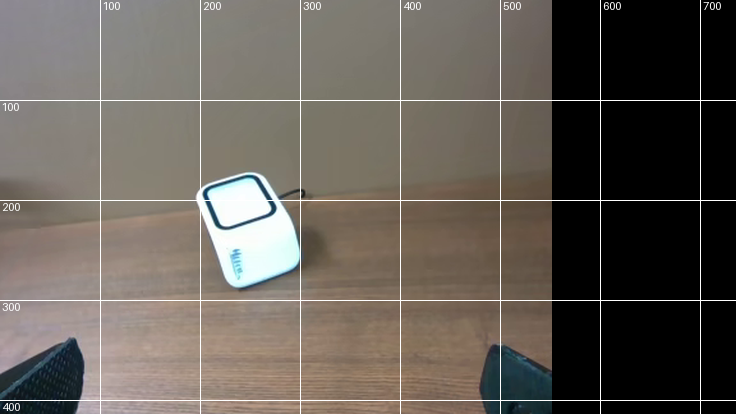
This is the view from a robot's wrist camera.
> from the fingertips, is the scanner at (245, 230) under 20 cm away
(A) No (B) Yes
A
